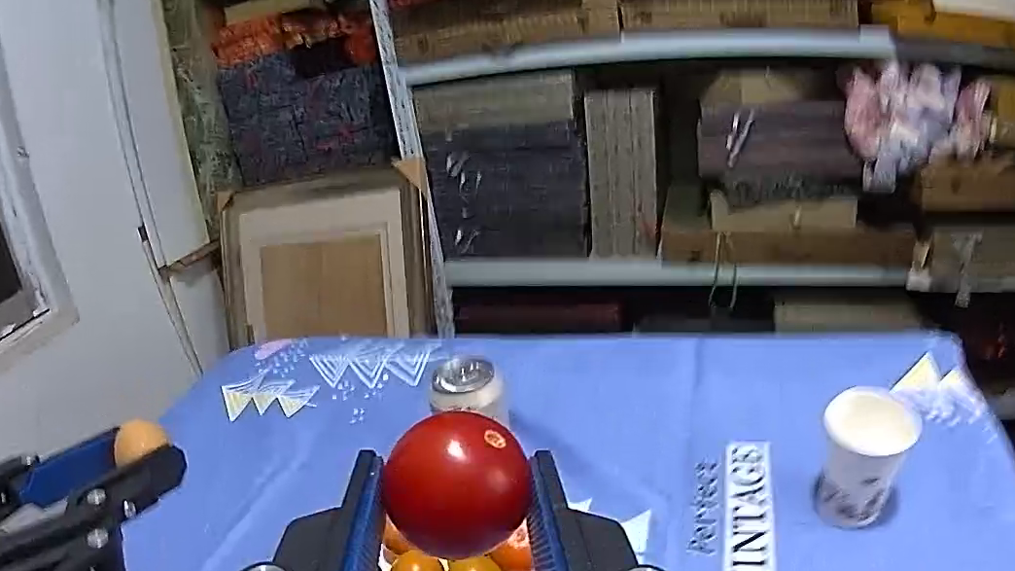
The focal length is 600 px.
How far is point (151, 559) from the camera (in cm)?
45.7
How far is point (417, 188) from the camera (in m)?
1.441
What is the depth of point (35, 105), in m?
1.149
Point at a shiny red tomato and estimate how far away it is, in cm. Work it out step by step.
Location: (456, 483)
Endpoints: (409, 428), (504, 539)
Apparent size = sqrt((504 - 409)**2 + (539 - 428)**2) = 146 px
Physical size ~ 2.9 cm
Distance = focal length * physical size / apparent size = 600 * 2.9 / 146 = 11.9 cm
